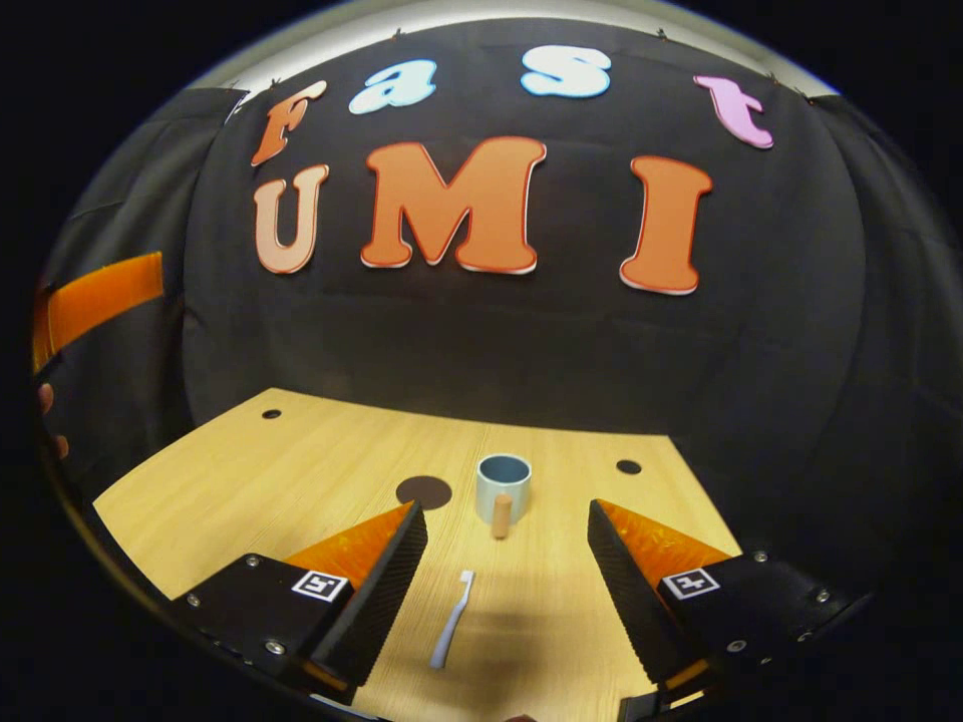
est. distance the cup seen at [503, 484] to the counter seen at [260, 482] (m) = 0.432
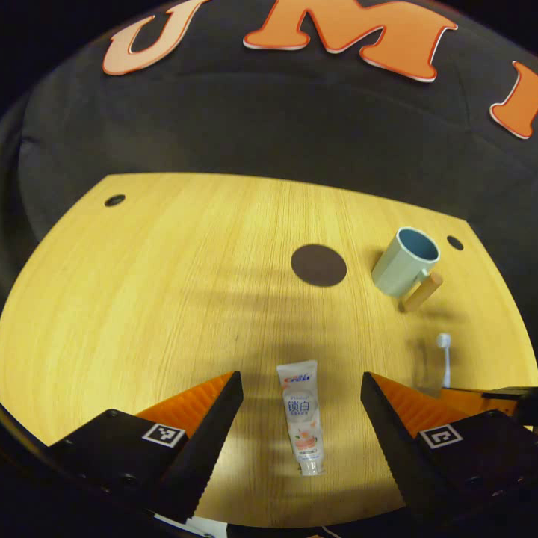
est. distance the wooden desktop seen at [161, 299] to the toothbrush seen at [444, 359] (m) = 0.488
